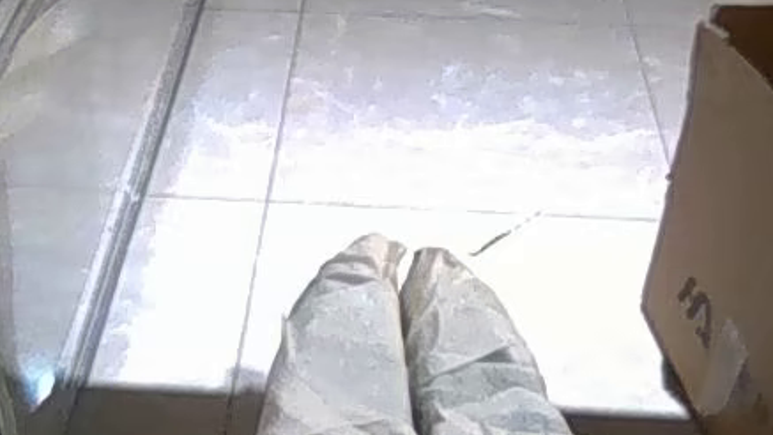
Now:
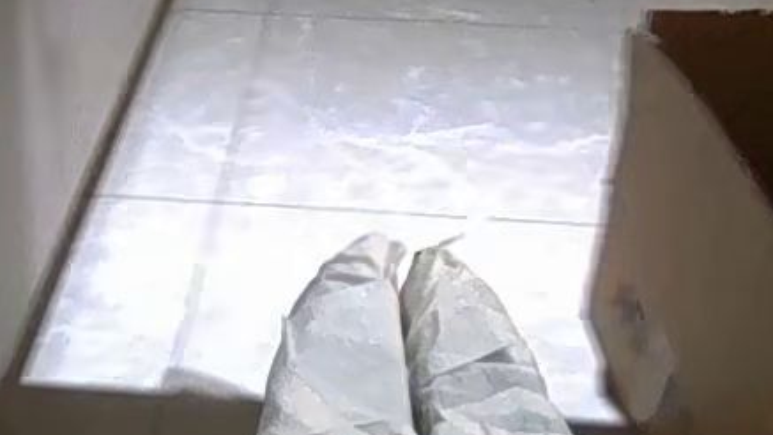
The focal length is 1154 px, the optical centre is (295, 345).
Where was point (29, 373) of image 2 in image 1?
[93, 375]
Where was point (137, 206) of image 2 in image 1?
[185, 205]
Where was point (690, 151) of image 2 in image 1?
[767, 143]
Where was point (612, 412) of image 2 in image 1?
[677, 405]
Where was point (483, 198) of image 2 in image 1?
[532, 194]
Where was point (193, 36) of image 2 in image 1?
[228, 34]
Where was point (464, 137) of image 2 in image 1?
[507, 132]
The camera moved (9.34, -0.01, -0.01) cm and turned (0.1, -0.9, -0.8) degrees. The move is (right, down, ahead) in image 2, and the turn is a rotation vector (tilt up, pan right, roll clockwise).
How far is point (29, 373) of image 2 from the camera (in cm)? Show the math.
Match in image 1: (93, 375)
Lens distortion: small
With the camera's turn undone = (93, 375) rotated by (-0.1, 0.9, 0.8) degrees = (111, 374)
Parallax in x = 111 - 29 = 82 px
Pixels from centre = 111 - 295 = -184 px
Depth = (focal length × move right - pixels from centre × move ahead) / parallax = (1154 × 9.34 - (-184) × (-0.01)) / 82 = (10778.36 - 1.84) / 82 = 10776.52 / 82 = 131.4 cm
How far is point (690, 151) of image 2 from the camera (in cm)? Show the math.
Match in image 1: (767, 143)
Lens distortion: small
With the camera's turn undone = (767, 143) rotated by (-0.1, 0.9, 0.8) degrees = (791, 151)
Parallax in x = 791 - 690 = 101 px
Pixels from centre = 791 - 295 = 496 px
Depth = (focal length × move right - pixels from centre × move ahead) / parallax = (1154 × 9.34 - 496 × (-0.01)) / 101 = (10778.36 - (-4.96)) / 101 = 10783.32 / 101 = 106.8 cm
